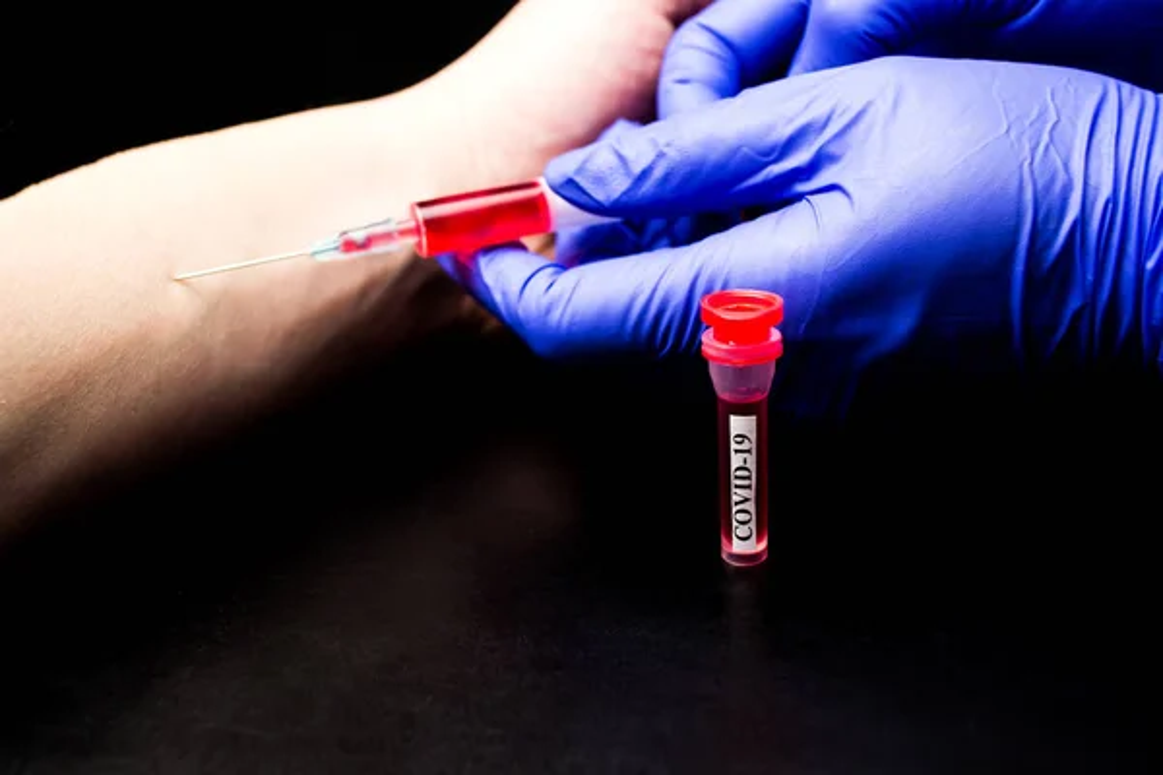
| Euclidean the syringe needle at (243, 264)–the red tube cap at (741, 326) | 14 centimetres. |
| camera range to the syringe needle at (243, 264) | 38 centimetres. |
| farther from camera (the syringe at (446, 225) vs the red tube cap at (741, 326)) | The syringe. |
